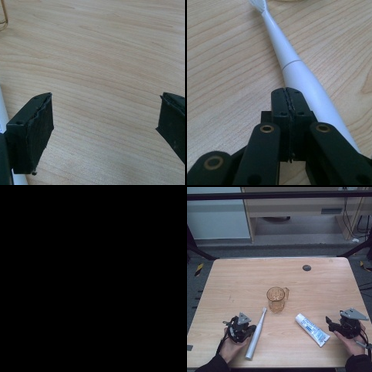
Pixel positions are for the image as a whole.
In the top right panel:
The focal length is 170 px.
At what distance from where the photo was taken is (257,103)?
0.394ft

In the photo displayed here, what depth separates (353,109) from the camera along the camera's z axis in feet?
0.416

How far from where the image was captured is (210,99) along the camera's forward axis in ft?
0.385

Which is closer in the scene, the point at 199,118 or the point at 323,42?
the point at 199,118

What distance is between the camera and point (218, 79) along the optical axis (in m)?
0.124

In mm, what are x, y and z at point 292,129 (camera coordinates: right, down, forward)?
(6, 17, 77)

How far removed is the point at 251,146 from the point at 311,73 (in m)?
0.066

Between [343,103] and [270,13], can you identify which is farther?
[270,13]

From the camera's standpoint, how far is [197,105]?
0.115 metres

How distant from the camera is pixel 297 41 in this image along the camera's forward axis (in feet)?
0.481

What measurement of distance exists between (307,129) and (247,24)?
11.5 cm

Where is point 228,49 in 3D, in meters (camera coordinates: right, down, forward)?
(-0.043, -0.036, 0.136)

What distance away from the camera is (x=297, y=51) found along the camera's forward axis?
0.142 metres

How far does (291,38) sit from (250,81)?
55 mm

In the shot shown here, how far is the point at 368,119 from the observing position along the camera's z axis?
0.125 metres

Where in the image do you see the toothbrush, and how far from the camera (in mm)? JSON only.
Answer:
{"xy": [296, 65], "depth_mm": 107}

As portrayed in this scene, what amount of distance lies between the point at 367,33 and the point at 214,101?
0.147 m

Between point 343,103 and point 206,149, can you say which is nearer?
point 206,149
